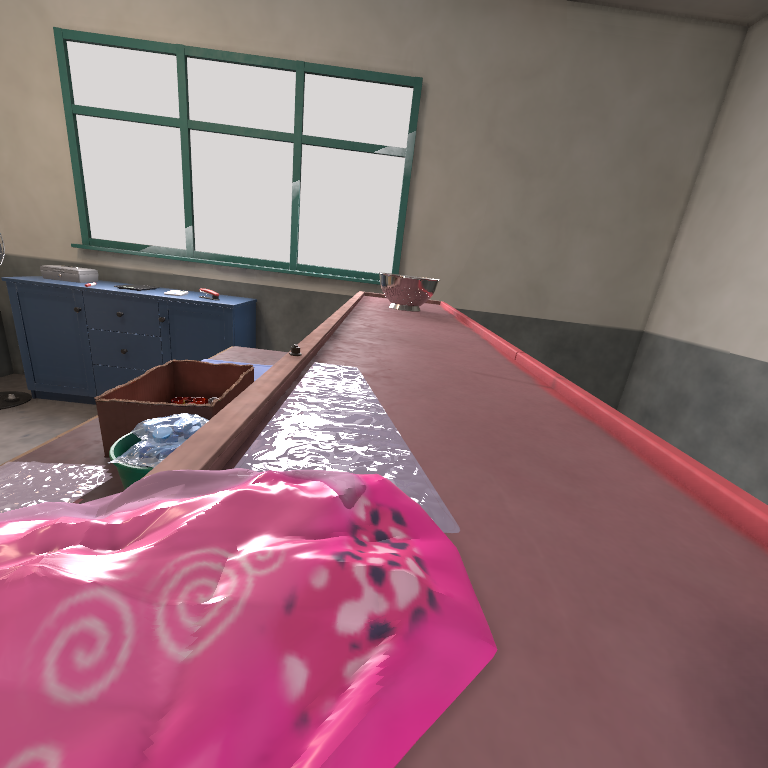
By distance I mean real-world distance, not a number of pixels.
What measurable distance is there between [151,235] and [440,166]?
2.015m

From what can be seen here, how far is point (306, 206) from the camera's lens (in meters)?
2.409

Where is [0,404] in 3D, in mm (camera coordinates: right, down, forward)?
(-2429, 130, 2273)

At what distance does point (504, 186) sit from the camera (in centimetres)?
236.9

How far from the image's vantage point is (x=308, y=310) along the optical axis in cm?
263.5

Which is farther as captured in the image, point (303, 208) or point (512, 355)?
point (303, 208)

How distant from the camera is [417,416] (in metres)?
0.392

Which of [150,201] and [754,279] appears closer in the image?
[754,279]

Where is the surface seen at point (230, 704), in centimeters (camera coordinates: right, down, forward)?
(-4.2, 8.9, 9.9)

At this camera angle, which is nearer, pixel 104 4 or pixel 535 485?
pixel 535 485

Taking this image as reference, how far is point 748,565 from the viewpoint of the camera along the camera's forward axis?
8.87 inches

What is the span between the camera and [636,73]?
7.128 ft

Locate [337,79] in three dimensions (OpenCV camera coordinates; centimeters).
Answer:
(-28.3, -185.6, 218.8)

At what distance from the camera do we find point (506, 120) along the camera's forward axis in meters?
2.255

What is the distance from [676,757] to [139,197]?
10.433ft

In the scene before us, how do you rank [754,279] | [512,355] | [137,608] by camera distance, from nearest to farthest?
[137,608] → [512,355] → [754,279]

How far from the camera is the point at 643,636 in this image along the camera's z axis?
0.169 meters

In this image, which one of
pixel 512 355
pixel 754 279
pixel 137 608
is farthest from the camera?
pixel 754 279

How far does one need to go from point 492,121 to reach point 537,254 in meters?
0.877

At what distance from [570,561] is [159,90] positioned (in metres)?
3.151

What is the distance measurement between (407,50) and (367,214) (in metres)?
0.931

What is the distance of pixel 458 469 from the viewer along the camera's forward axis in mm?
295

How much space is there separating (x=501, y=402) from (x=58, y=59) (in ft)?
10.938
